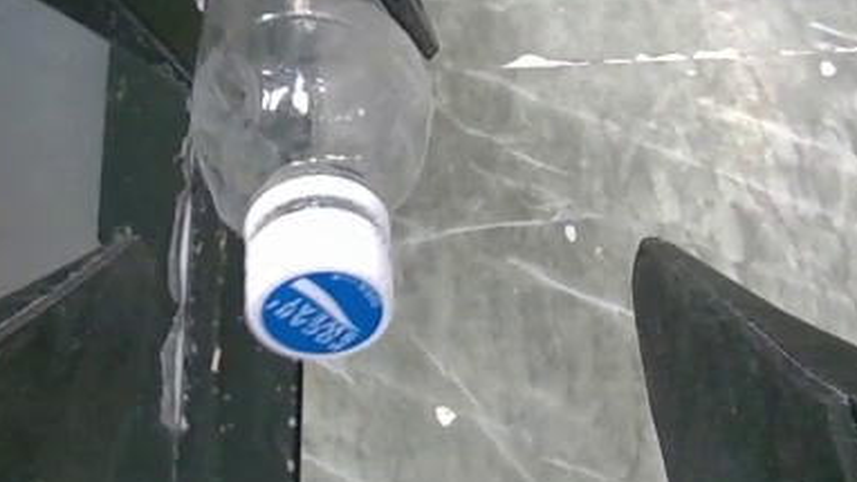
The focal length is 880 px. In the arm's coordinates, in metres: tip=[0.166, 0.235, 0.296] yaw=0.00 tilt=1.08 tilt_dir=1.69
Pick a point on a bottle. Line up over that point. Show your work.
Bottle: at (312, 104)
Spot straight below the gripper: (543, 300)
Error right in the image ≈ -0.029 m
Error up in the image ≈ 0.038 m
Image right, in the arm's axes = (cos(yaw), sin(yaw)) = (cos(0.00), sin(0.00)) = (1.000, 0.000)
Image up, in the arm's axes = (-sin(yaw), cos(yaw)) = (0.000, 1.000)
Move = error right · image right + error up · image up = -0.029 · (1.000, 0.000) + 0.038 · (0.000, 1.000) = (-0.029, 0.038) m
Target = tip + move = (0.166, 0.235) + (-0.029, 0.038) = (0.137, 0.273) m
Length of the move = √((-0.029)² + 0.038²) = 0.048 m
Lined up before moving (within 0.02 m)? 0.048 ≥ 0.02, so no
